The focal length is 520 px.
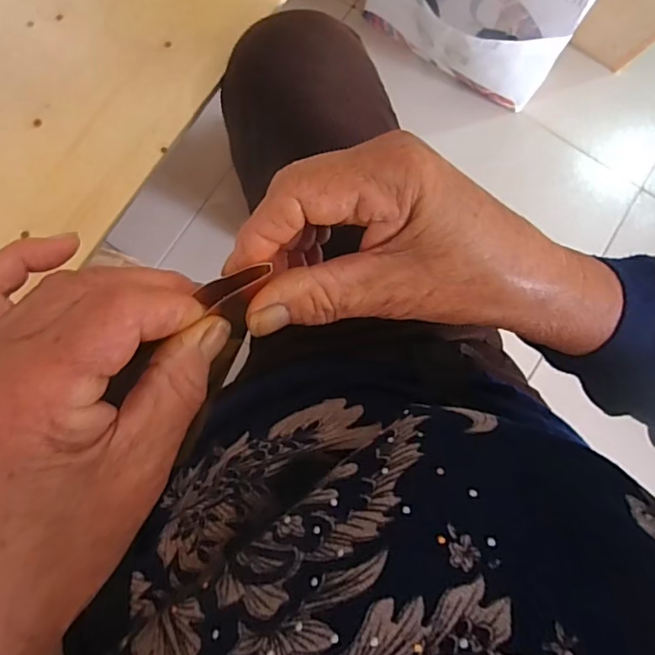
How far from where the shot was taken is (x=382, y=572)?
0.738ft

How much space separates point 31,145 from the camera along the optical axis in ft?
1.418

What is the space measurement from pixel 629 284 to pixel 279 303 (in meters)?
0.155

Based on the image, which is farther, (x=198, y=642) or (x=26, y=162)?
(x=26, y=162)

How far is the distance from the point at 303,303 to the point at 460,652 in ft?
0.428

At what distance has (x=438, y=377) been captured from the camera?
35.4cm

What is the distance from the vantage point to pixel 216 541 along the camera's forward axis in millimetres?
297

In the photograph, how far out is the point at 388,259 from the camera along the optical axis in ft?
0.596

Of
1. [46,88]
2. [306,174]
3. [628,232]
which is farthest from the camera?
[628,232]

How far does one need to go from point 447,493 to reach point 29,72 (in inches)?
19.35

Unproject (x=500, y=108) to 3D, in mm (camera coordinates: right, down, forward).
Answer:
(312, -403, 892)

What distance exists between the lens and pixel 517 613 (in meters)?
0.210

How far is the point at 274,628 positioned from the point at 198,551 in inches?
3.37

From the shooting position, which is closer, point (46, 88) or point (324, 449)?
point (324, 449)

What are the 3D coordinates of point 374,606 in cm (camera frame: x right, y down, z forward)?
(1.6, 10.0, 22.0)

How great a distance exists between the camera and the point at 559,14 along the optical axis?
31.13 inches

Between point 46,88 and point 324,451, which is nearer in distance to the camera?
point 324,451

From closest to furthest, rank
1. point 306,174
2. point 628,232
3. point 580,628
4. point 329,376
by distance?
point 306,174 → point 580,628 → point 329,376 → point 628,232

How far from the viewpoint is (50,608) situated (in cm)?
15.5

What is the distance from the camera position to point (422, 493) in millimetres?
237

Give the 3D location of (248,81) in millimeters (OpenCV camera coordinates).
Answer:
(-67, -209, 397)

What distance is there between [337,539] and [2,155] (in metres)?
0.431

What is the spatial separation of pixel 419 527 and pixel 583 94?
1.002 m
